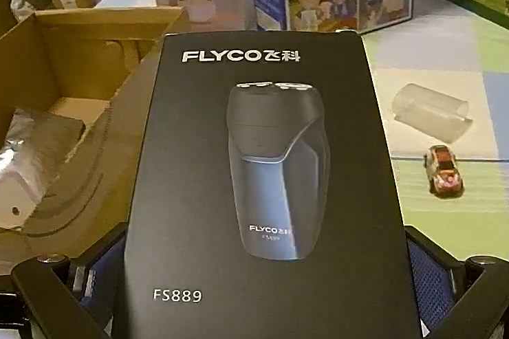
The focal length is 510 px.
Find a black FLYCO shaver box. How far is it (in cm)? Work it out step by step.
Location: (265, 211)
Opposite edges: (134, 192), (396, 194)
Size in the image = sqrt((396 - 134)**2 + (194 - 192)**2) = 262 px
Real size ~ 6.9 cm
Depth = focal length * real size / size in the image = 510 * 6.9 / 262 = 13.4 cm
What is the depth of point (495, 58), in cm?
65.4
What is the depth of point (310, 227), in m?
0.124
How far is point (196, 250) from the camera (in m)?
0.119
